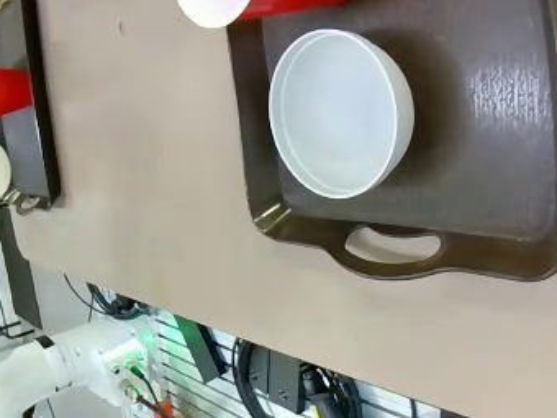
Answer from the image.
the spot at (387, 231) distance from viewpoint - 44.8 cm
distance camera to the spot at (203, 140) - 60.0 cm
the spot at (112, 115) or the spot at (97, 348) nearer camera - the spot at (112, 115)
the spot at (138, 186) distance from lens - 71.9 cm
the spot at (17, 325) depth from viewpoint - 440.3 cm
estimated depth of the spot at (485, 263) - 36.6 cm
